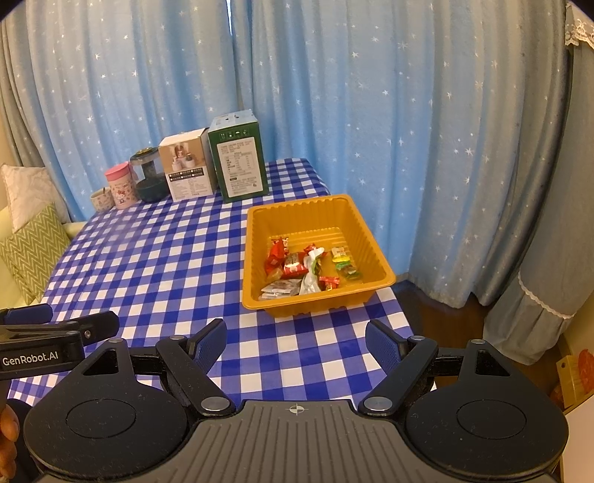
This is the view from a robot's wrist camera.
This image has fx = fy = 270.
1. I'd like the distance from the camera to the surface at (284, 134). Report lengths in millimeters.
About 896 mm from the camera.
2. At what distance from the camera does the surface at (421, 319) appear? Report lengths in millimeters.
1238 mm or so.
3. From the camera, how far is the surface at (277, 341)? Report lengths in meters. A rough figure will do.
The depth is 0.39 m.
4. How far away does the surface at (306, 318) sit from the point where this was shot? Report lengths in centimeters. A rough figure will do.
Approximately 42 cm.
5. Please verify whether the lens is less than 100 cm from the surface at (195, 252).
Yes
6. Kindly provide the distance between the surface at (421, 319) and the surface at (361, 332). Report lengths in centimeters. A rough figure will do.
I'd say 102 cm.
